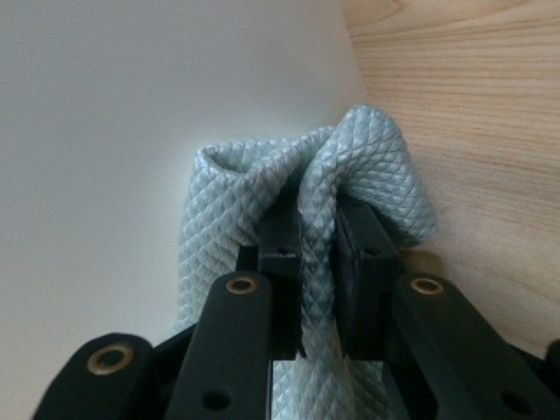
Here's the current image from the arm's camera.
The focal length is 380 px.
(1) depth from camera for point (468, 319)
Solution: 6.3 centimeters.
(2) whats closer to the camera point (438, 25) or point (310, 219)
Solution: Point (310, 219).
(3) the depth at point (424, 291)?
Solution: 7.1 centimeters.
